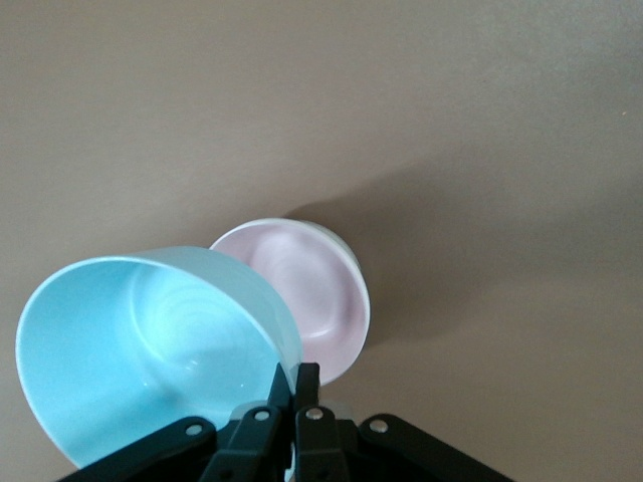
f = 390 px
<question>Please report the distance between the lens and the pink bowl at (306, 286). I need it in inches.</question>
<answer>About 10.9 inches</answer>
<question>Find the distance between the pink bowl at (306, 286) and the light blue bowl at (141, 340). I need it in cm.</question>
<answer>About 11.7 centimetres</answer>
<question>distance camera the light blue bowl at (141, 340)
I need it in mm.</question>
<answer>About 192 millimetres</answer>
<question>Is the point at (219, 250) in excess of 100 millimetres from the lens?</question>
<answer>Yes</answer>
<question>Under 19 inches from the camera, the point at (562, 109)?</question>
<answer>Yes</answer>
